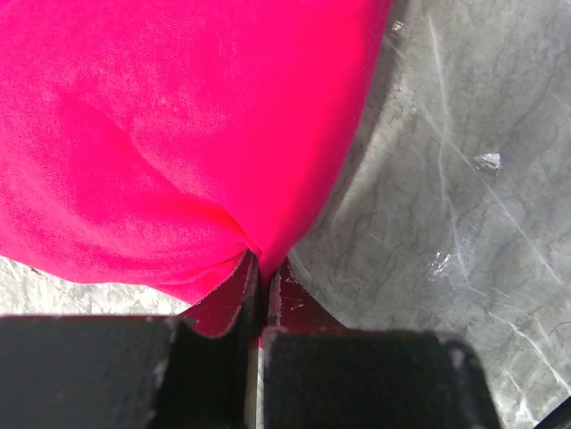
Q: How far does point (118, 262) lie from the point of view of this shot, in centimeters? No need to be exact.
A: Its depth is about 16 cm.
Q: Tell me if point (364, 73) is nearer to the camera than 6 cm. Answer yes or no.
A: No
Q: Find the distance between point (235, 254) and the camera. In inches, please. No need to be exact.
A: It's about 6 in away.
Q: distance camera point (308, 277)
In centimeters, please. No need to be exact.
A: Roughly 15 cm from the viewpoint.
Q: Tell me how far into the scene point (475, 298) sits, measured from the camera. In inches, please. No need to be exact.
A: 5 in or so.
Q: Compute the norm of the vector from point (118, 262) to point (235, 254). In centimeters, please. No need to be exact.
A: That's roughly 6 cm.
